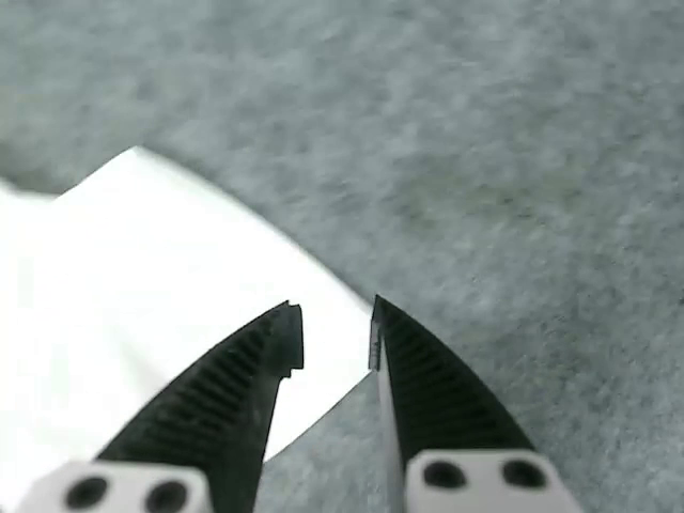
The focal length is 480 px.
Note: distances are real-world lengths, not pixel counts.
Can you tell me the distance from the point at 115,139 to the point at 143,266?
4.3cm

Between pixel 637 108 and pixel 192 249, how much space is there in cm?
14.6

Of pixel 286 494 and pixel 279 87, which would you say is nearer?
pixel 279 87

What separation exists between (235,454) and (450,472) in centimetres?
3.7

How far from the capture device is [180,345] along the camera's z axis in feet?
0.586

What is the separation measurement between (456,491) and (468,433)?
0.047ft

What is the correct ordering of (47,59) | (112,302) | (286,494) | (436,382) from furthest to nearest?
(286,494) → (112,302) → (47,59) → (436,382)

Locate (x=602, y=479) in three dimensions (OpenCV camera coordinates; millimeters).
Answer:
(110, 95, 201)

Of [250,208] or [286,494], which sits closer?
[250,208]

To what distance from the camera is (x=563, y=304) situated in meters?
0.170

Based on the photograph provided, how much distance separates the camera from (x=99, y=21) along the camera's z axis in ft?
0.461

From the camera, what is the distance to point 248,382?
101 millimetres

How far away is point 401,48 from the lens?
0.464 feet

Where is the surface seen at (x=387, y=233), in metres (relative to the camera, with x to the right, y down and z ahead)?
(0.017, -0.005, 0.162)

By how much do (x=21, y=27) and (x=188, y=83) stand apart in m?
0.050

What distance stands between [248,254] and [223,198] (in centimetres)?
2.1

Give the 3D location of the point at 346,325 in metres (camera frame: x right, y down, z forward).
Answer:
(0.004, 0.027, 0.175)

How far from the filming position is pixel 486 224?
16.0 centimetres

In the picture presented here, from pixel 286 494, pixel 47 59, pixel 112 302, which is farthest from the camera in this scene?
pixel 286 494

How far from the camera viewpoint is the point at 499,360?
0.589ft

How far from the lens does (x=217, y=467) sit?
79 mm

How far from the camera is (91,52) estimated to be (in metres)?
0.144

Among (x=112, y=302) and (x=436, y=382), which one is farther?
(x=112, y=302)
